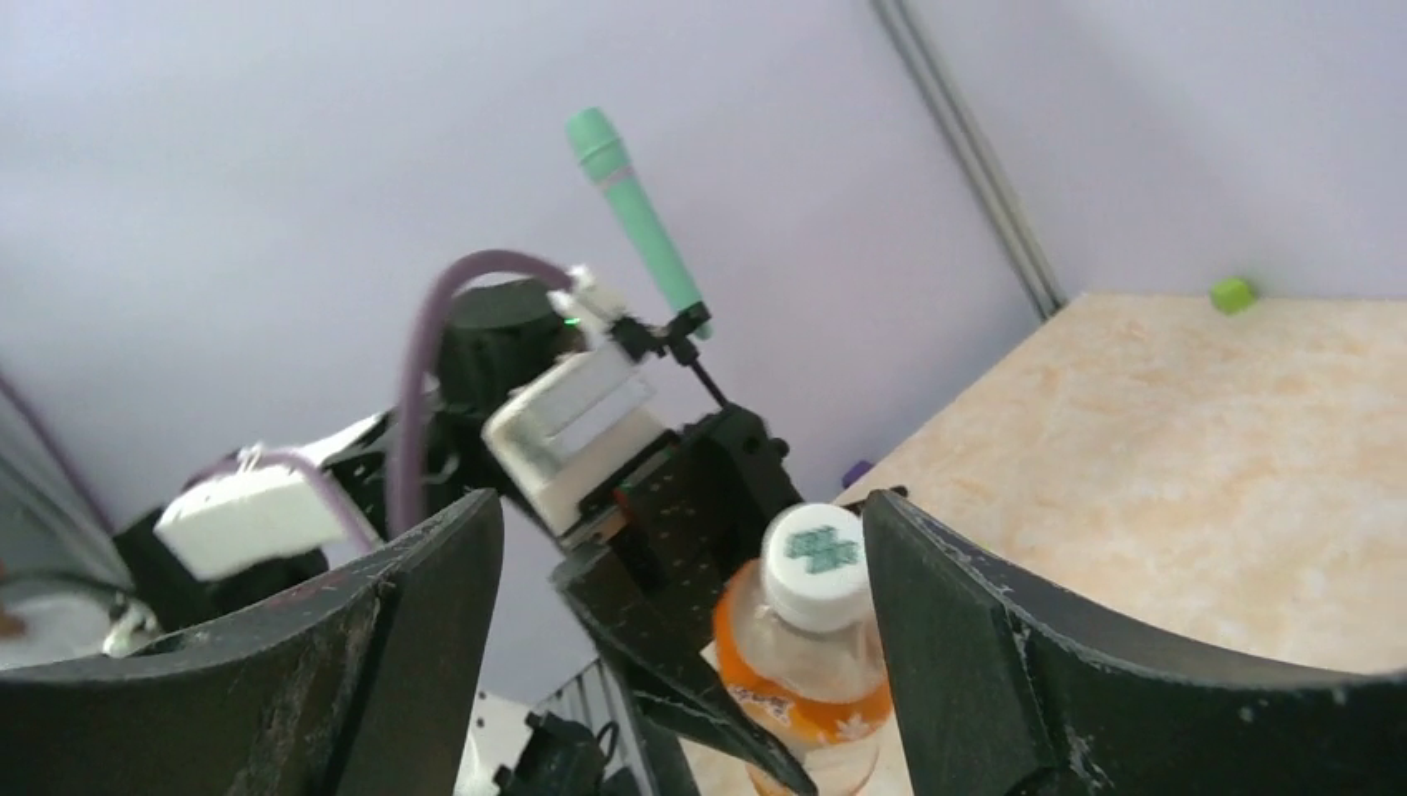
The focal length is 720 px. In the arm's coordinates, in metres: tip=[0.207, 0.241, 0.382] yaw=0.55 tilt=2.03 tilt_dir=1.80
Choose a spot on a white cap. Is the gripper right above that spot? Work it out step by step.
White cap: at (813, 543)
Where the gripper would land: below the picture
Offset right in the picture ≈ 0.013 m
Offset up in the picture ≈ 0.035 m
Picture right, in the arm's axes = (cos(yaw), sin(yaw)) = (cos(0.55), sin(0.55)) = (0.853, 0.523)
Picture up, in the arm's axes = (-sin(yaw), cos(yaw)) = (-0.523, 0.853)
Move = offset right · picture right + offset up · picture up = 0.013 · (0.853, 0.523) + 0.035 · (-0.523, 0.853) = (-0.007, 0.037) m
Goal = tip + move = (0.207, 0.241) + (-0.007, 0.037) = (0.200, 0.278) m
Distance to move = √((-0.007)² + 0.037²) = 0.038 m
Lined up (within 0.02 m)? 0.038 ≥ 0.02, so no
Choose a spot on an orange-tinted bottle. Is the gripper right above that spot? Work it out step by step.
Orange-tinted bottle: at (803, 675)
Where the gripper would land: below the picture
Offset right in the picture ≈ -0.011 m
Offset up in the picture ≈ 0.036 m
Picture right, in the arm's axes = (cos(yaw), sin(yaw)) = (cos(0.55), sin(0.55)) = (0.853, 0.523)
Picture up, in the arm's axes = (-sin(yaw), cos(yaw)) = (-0.523, 0.853)
Move = offset right · picture right + offset up · picture up = -0.011 · (0.853, 0.523) + 0.036 · (-0.523, 0.853) = (-0.028, 0.025) m
Goal = tip + move = (0.207, 0.241) + (-0.028, 0.025) = (0.179, 0.266) m
Distance to move = √((-0.028)² + 0.025²) = 0.038 m
Lined up (within 0.02 m)? 0.038 ≥ 0.02, so no
